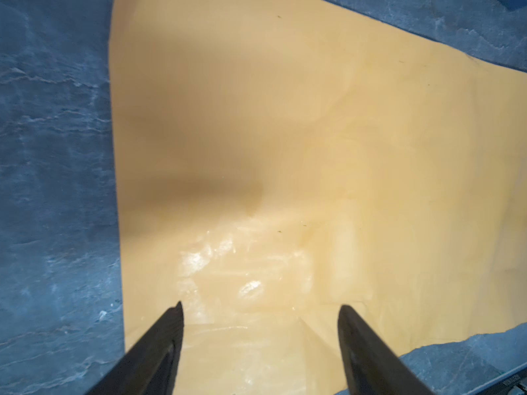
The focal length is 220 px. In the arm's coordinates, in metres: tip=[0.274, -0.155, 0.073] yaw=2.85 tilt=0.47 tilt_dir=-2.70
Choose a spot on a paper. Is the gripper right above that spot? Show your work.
Paper: at (338, 163)
Spot straight below the gripper: (220, 260)
Error right in the picture ≈ 0.090 m
Error up in the picture ≈ 0.061 m
Picture right, in the arm's axes = (cos(yaw), sin(yaw)) = (cos(2.85), sin(2.85)) = (-0.958, 0.287)
Picture up, in the arm's axes = (-sin(yaw), cos(yaw)) = (-0.287, -0.958)
Move = error right × picture right + error up × picture up = 0.090 × (-0.958, 0.287) + 0.061 × (-0.287, -0.958) = (-0.104, -0.033) m
New position = tip + move = (0.274, -0.155) + (-0.104, -0.033) = (0.170, -0.188) m
Distance to move = √((-0.104)² + (-0.033)²) = 0.109 m
Lined up (within 0.02 m)? 0.109 ≥ 0.02, so no
